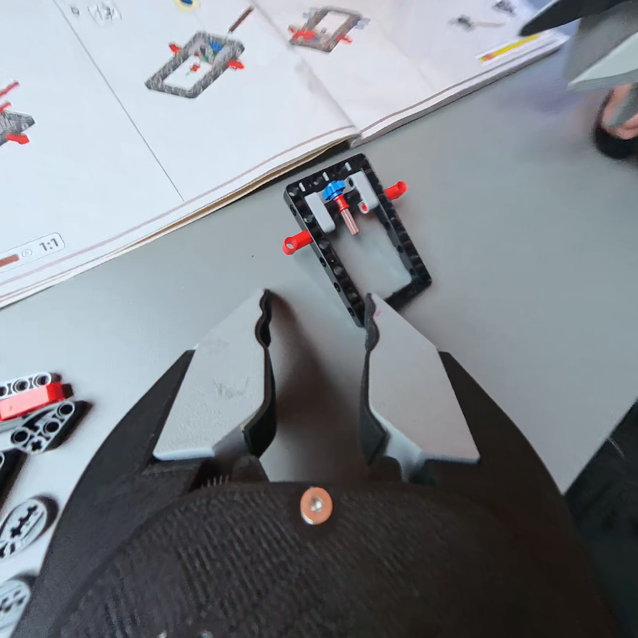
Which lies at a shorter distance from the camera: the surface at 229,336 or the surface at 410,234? From the camera's viewpoint, the closer of the surface at 229,336 and the surface at 410,234 is the surface at 229,336.
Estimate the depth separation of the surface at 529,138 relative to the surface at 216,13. The additional distance from the camera to the surface at 529,138, beyond the surface at 216,13, is 37 mm.
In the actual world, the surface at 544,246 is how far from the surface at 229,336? The distance from the surface at 544,246 to the surface at 229,336 is 228 mm.
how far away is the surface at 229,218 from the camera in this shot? The camera sees the surface at 229,218 at a depth of 163 mm.
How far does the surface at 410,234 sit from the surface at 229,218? The direct distance between the surface at 229,218 and the surface at 410,234 works out to 117 mm.
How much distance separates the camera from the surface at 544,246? The image puts the surface at 544,246 at a depth of 196 mm.
